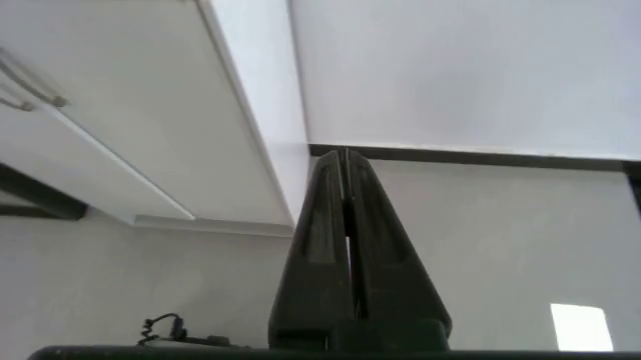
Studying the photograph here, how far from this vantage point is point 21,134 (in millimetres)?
595
